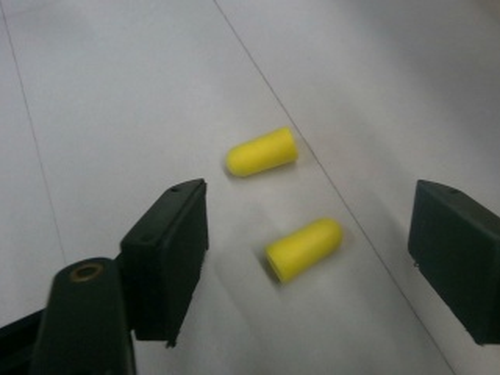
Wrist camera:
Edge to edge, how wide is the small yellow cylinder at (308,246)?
1.1cm.

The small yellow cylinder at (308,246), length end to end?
2.4cm.

